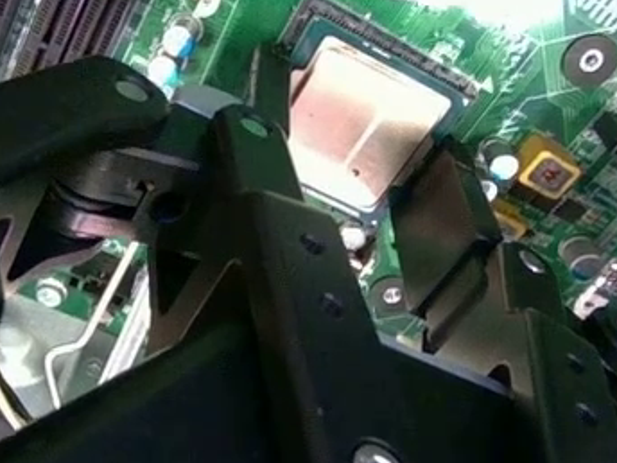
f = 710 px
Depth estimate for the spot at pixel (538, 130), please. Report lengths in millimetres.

157 mm

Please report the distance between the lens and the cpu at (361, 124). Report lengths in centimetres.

14.7 cm

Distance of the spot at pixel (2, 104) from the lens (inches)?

3.5 in

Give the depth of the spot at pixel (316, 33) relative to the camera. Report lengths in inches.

5.6 in

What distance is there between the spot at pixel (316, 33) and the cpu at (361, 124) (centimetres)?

2.1 cm

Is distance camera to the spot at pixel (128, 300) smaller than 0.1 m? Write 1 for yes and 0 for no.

0

